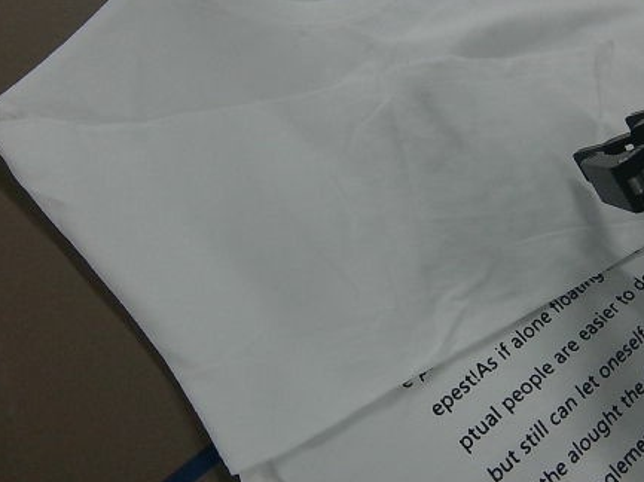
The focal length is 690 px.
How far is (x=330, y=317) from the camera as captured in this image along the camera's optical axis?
39.0cm

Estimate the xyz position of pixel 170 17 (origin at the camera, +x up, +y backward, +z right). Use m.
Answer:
(0.150, -0.469, -0.101)

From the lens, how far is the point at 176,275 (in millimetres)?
394

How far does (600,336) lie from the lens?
400 mm

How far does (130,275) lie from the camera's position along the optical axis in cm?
39.2

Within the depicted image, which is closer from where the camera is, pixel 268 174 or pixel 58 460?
pixel 58 460

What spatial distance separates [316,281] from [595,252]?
17.7cm

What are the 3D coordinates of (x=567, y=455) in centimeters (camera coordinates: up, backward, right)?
(-11.8, -37.1, 13.4)

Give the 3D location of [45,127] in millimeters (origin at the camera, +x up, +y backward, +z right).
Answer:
(68, -426, -165)

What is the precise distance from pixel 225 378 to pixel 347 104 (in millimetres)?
194

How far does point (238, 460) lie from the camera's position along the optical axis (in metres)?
0.356

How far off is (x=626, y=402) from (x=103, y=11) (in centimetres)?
40.9

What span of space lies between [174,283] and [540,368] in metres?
0.212

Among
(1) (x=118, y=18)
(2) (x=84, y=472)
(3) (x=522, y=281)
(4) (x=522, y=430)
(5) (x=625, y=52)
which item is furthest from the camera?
(5) (x=625, y=52)

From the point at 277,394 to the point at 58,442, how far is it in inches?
4.30

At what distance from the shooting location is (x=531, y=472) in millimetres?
367

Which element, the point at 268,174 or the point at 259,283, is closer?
the point at 259,283

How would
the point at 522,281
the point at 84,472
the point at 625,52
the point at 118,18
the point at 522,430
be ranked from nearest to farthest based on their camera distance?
the point at 84,472 → the point at 522,430 → the point at 522,281 → the point at 118,18 → the point at 625,52

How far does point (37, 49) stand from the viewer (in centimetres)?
44.9

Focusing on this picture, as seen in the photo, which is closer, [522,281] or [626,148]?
[626,148]

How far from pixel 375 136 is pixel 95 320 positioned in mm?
200

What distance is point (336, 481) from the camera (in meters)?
0.357

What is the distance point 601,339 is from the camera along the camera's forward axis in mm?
400
